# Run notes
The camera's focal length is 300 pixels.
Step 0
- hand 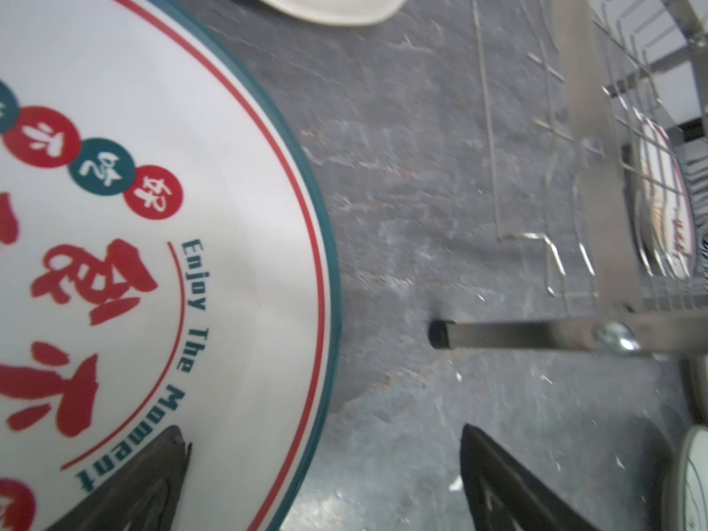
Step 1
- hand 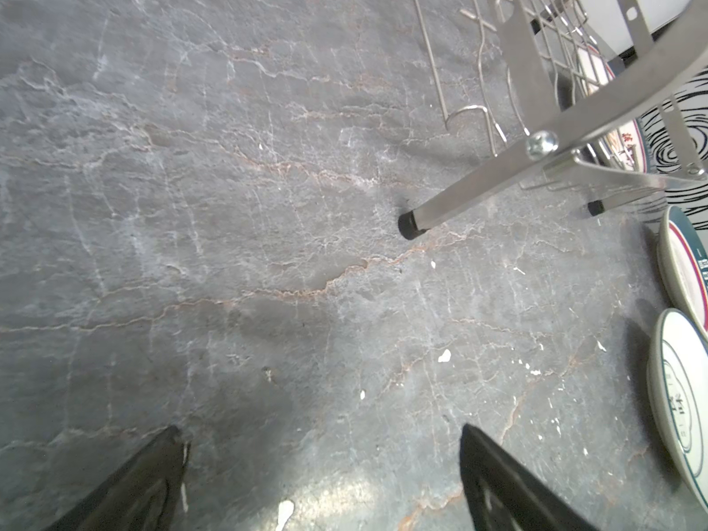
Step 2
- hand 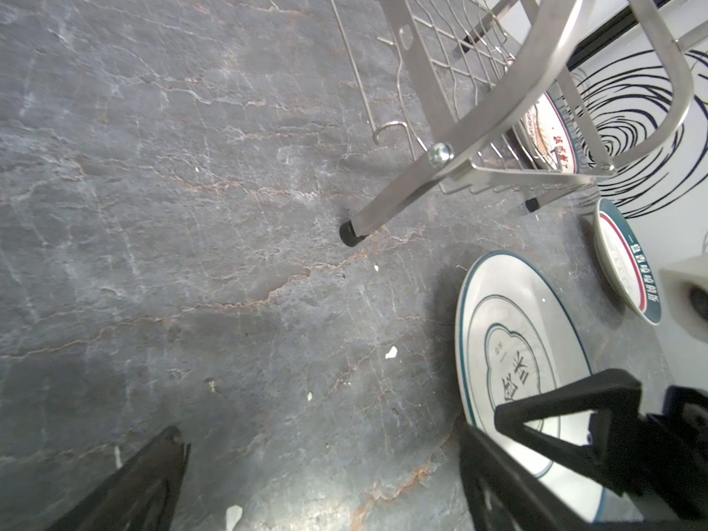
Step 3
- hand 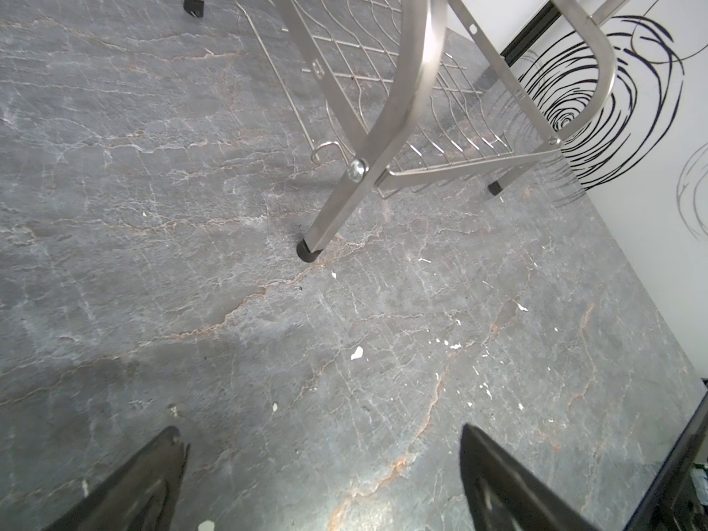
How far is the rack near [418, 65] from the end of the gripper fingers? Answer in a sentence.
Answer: The straight-line distance between the gripper tips and the rack near [418, 65] is 12.8 centimeters.
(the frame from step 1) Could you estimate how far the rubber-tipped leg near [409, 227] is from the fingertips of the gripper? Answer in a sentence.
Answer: Measured at the fingertips, my distance to the rubber-tipped leg near [409, 227] is 13.1 centimeters.
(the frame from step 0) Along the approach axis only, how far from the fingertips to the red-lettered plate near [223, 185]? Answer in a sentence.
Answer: The along-axis distance from the fingertips to the red-lettered plate near [223, 185] works out to 5.4 centimeters.
